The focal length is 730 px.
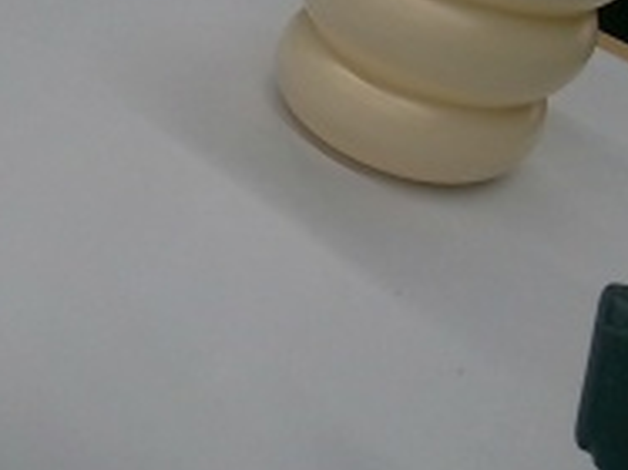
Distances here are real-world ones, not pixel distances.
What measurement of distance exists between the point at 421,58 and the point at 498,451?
0.387ft

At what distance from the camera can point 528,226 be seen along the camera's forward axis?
27.3cm

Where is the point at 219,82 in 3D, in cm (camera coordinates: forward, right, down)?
(28.2, -3.7, -5.9)

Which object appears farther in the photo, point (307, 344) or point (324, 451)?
point (307, 344)

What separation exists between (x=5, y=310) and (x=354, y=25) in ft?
0.464

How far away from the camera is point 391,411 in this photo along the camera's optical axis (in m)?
0.185

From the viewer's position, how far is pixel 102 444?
0.487ft

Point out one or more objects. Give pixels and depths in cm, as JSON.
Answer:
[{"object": "cup", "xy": [455, 25], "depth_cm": 22.9}]

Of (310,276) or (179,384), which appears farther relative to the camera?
(310,276)

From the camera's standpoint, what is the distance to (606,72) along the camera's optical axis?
1.378ft

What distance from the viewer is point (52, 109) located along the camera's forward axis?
0.234m

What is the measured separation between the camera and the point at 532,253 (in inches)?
10.25

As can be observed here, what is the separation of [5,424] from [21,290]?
0.040m

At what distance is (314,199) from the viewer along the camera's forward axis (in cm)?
24.2

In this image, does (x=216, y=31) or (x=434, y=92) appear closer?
(x=434, y=92)

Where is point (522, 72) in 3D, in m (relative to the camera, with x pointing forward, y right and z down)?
(0.240, 0.062, -0.049)

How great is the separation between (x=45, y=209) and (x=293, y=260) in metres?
0.073

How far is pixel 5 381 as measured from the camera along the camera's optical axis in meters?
0.151
